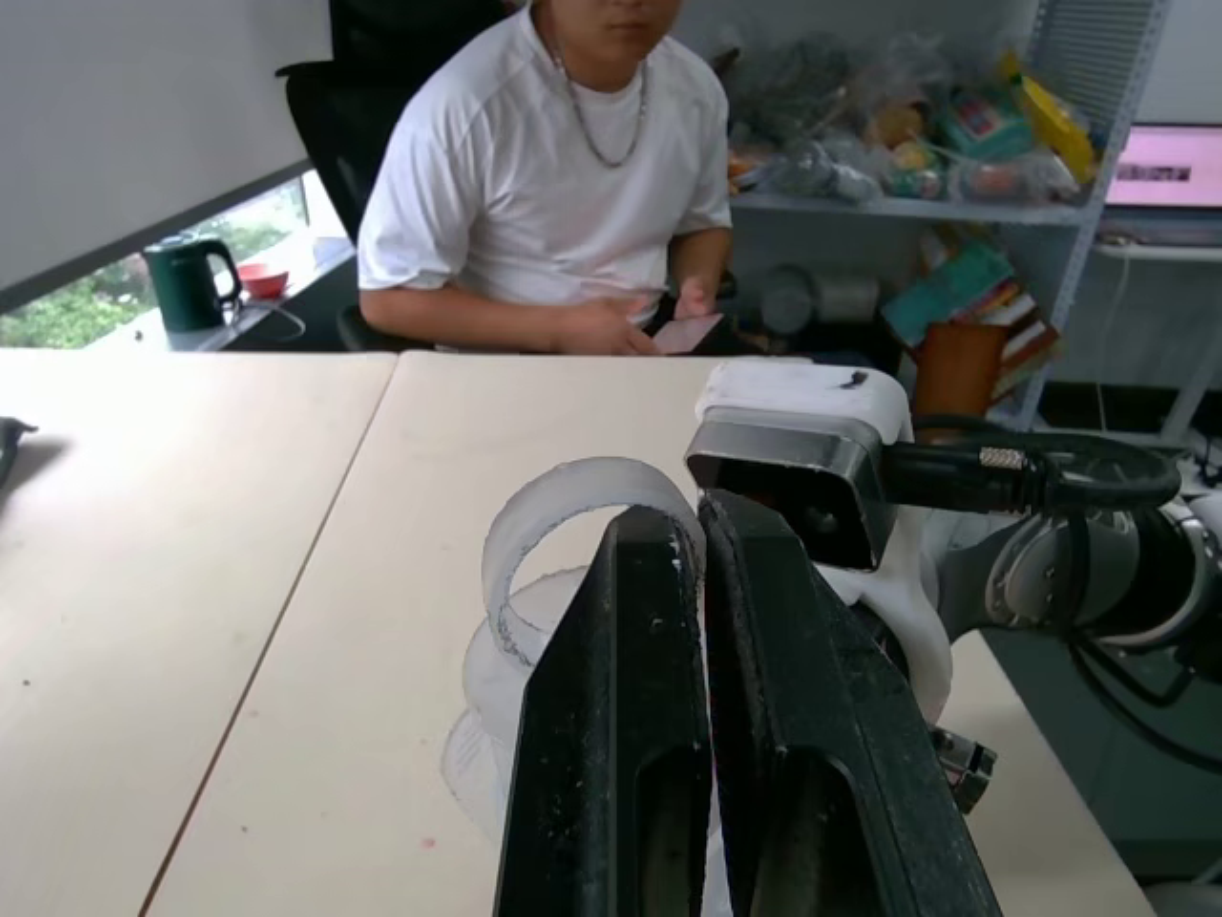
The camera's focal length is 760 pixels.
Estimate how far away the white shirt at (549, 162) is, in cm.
93.3
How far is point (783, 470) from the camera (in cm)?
16.4
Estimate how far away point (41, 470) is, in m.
0.535
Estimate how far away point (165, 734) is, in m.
0.352
